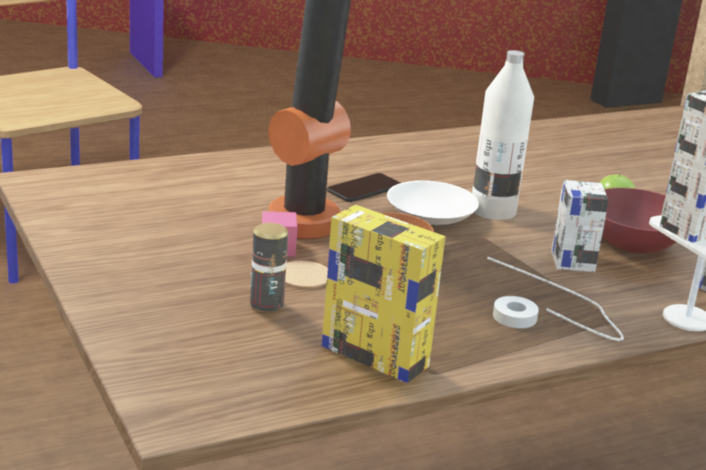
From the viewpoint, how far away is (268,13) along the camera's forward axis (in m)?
5.427

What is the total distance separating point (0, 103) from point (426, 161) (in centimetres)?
138.8

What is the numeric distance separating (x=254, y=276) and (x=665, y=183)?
41.12 inches

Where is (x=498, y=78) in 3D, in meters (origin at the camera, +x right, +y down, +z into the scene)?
(0.263, -0.284, 2.120)

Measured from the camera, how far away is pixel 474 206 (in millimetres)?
2175

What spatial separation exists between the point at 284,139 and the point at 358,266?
1.437ft

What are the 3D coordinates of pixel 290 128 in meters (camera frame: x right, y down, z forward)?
(-0.107, -0.180, 1.990)

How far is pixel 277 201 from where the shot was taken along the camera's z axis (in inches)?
83.08

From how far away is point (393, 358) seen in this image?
5.437 ft

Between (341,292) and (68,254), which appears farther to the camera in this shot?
(68,254)

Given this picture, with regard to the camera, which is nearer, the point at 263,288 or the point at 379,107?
the point at 263,288

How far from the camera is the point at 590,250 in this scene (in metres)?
2.013

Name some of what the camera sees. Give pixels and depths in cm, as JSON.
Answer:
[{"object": "box", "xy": [382, 291], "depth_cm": 163.1}]

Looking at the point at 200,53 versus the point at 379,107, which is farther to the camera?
the point at 200,53

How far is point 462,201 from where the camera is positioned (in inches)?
87.34

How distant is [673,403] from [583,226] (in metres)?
1.151

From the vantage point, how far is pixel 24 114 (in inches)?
124.91

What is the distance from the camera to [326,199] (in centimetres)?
213.7
